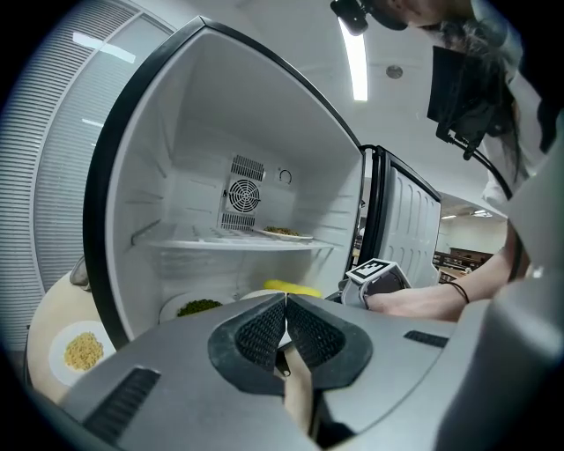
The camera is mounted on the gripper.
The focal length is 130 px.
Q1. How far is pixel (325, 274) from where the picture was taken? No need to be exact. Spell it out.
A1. thirty-three centimetres

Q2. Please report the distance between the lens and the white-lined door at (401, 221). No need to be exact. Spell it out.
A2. twenty-nine centimetres

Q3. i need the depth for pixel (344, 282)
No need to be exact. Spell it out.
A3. twenty centimetres

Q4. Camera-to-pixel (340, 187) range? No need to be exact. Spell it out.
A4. thirty-two centimetres

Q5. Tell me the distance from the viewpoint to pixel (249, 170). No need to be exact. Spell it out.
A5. thirty-three centimetres

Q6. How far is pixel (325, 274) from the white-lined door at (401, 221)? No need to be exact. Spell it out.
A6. twenty-five centimetres

